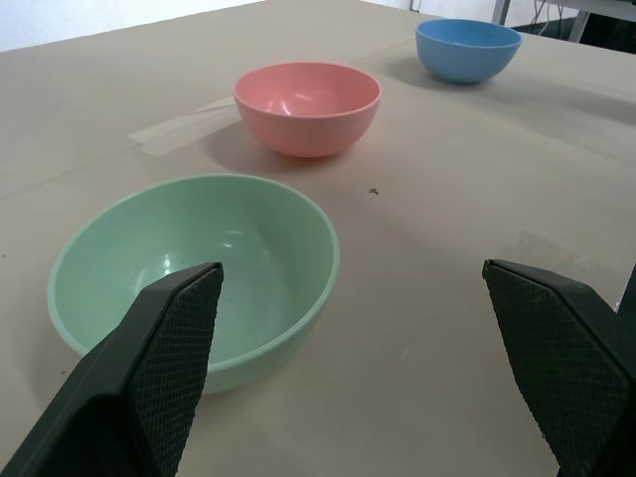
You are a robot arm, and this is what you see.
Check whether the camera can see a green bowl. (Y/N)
Y
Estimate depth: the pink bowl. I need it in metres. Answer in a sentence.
From the lens, the pink bowl is about 0.406 meters away.
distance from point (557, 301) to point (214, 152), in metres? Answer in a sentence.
As the crow flies, point (557, 301) to point (214, 152) is 0.325 meters.
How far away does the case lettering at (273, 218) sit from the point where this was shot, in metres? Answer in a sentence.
I don't see the case lettering anywhere in the frame.
